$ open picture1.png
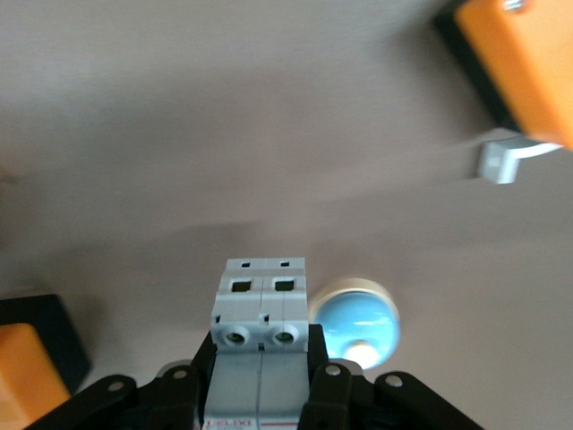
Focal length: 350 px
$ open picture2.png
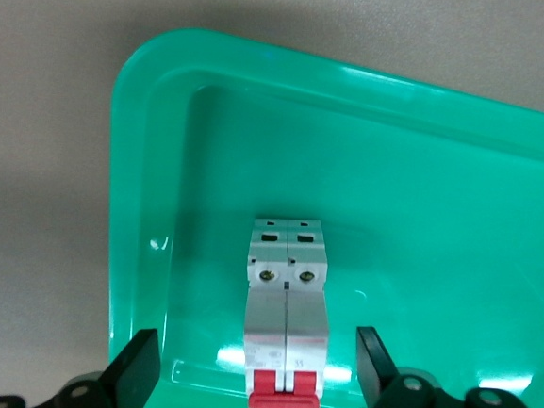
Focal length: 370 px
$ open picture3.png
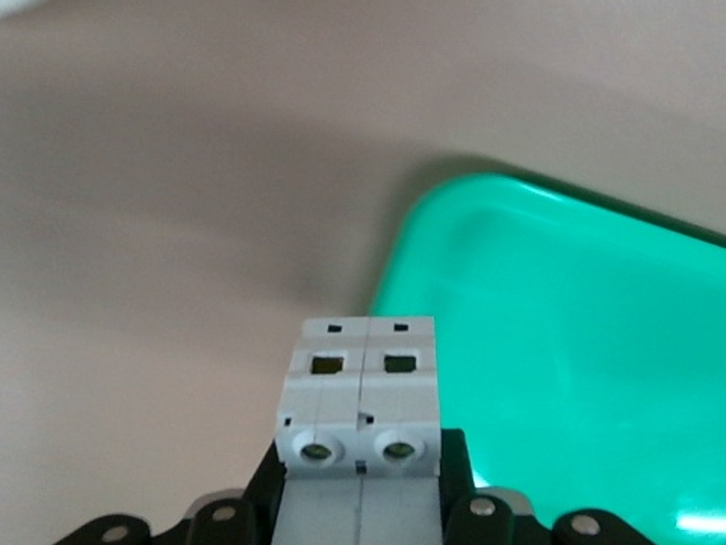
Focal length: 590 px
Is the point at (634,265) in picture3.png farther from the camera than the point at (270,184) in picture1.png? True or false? true
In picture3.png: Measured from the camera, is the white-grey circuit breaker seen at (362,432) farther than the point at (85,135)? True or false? false
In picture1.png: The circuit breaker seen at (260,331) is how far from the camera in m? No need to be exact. 0.13m
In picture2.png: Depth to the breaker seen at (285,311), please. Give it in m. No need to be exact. 0.16m
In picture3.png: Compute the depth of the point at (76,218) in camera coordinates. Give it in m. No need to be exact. 0.31m
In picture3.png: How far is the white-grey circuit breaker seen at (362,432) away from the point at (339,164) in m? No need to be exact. 0.17m
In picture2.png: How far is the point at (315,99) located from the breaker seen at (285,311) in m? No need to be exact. 0.10m
